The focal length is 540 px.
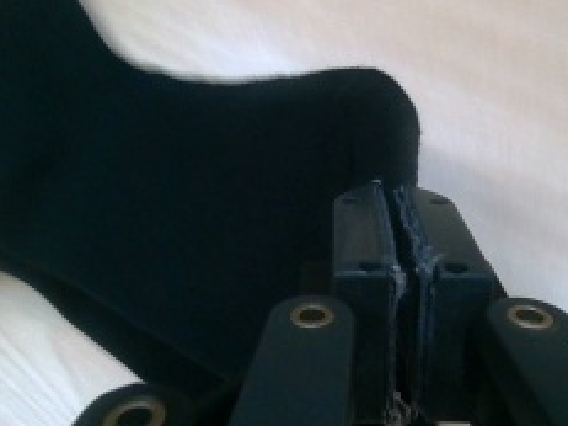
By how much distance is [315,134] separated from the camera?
18.6cm

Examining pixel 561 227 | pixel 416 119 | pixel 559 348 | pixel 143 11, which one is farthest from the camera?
pixel 143 11

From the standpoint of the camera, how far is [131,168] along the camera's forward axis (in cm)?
19.1

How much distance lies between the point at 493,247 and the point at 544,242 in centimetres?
1.7

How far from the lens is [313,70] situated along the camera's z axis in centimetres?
20.9

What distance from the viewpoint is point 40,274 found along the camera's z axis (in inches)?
7.53

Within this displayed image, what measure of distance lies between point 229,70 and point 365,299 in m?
0.16

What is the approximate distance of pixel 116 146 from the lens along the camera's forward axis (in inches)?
7.76

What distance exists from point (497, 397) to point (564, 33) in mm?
181

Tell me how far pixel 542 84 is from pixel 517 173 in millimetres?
39

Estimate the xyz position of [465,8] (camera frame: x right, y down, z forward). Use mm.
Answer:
(74, -83, 209)

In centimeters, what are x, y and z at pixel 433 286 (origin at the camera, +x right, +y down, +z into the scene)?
(2.1, 1.1, 7.5)

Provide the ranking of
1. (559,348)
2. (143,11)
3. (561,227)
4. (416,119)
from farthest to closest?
(143,11) → (416,119) → (561,227) → (559,348)

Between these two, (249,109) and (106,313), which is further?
(249,109)

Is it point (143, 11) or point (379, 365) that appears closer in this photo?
point (379, 365)

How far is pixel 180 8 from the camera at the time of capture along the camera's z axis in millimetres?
232

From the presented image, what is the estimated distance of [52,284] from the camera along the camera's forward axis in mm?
189

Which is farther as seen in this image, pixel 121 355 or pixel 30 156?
pixel 30 156

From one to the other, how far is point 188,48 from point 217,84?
0.080 feet

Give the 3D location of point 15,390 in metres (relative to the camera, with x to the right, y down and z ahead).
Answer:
(-0.085, 0.056, 0.179)

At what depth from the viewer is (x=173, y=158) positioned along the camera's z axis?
7.45 inches

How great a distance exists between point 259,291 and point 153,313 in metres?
0.03

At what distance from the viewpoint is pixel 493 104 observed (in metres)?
0.19
